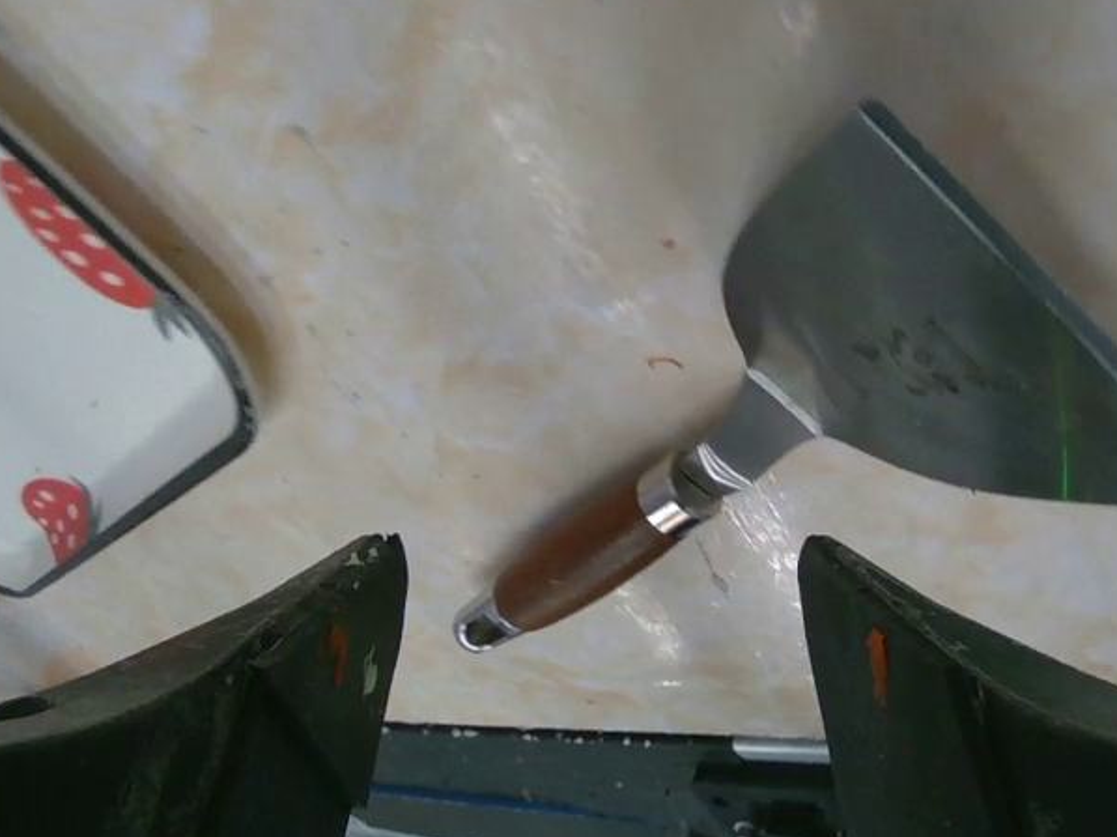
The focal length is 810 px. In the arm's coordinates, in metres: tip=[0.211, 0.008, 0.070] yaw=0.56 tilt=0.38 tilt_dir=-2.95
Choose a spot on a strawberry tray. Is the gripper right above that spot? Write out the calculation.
Strawberry tray: at (38, 387)
Going straight down, the gripper lands at: (687, 362)
Error right in the picture ~ -0.246 m
Error up in the picture ~ -0.077 m
Picture right, in the arm's axes = (cos(yaw), sin(yaw)) = (cos(0.56), sin(0.56)) = (0.847, 0.531)
Picture up, in the arm's axes = (-sin(yaw), cos(yaw)) = (-0.531, 0.847)
Move = error right * picture right + error up * picture up = -0.246 * (0.847, 0.531) + (-0.077) * (-0.531, 0.847) = (-0.167, -0.196) m
Target = tip + move = (0.211, 0.008) + (-0.167, -0.196) = (0.044, -0.188) m
Distance to move = sqrt((-0.167)**2 + (-0.196)**2) = 0.257 m
Lined up (within 0.02 m)? 0.257 >= 0.02, so no
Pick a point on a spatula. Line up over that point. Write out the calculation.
Spatula: at (929, 359)
Going straight down, the gripper lands at: (687, 362)
Error right in the picture ~ 0.048 m
Error up in the picture ~ 0.031 m
Picture right, in the arm's axes = (cos(yaw), sin(yaw)) = (cos(0.56), sin(0.56)) = (0.847, 0.531)
Picture up, in the arm's axes = (-sin(yaw), cos(yaw)) = (-0.531, 0.847)
Move = error right * picture right + error up * picture up = 0.048 * (0.847, 0.531) + 0.031 * (-0.531, 0.847) = (0.024, 0.052) m
Target = tip + move = (0.211, 0.008) + (0.024, 0.052) = (0.235, 0.060) m
Distance to move = sqrt(0.024**2 + 0.052**2) = 0.057 m
Already lined up (within 0.02 m)? 0.057 >= 0.02, so no
